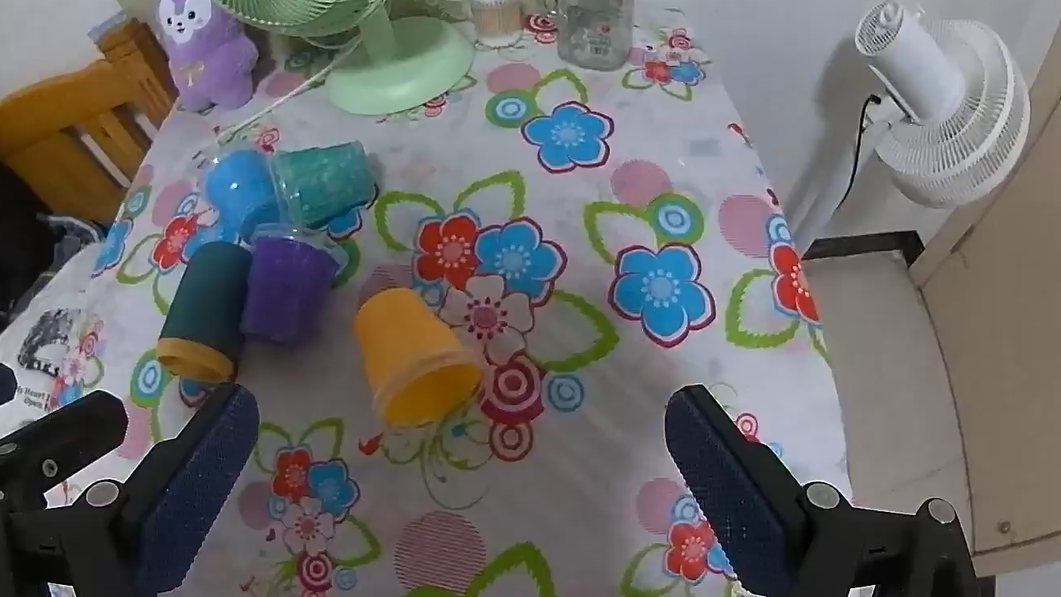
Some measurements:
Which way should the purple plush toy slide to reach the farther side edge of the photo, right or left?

right

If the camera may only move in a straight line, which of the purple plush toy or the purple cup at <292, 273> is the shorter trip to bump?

the purple cup

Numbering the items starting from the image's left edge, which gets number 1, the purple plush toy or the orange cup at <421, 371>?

the purple plush toy

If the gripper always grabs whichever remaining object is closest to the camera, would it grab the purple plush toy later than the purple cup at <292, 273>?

yes

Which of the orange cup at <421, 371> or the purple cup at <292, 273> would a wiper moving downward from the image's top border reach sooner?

the purple cup

